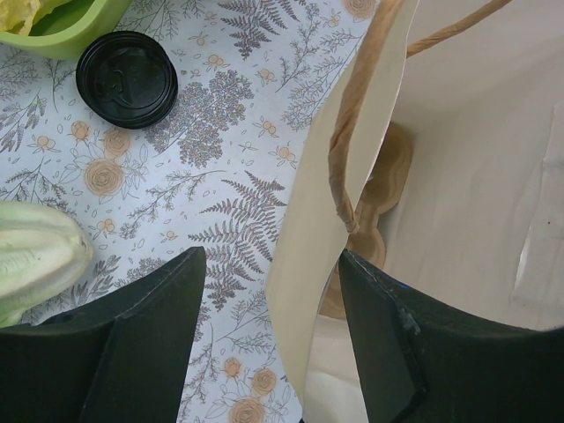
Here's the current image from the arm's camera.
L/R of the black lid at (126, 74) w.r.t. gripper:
left
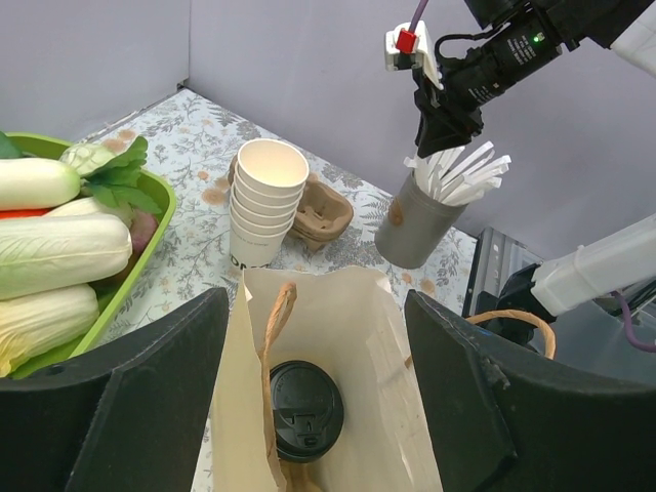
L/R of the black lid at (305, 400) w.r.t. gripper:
left
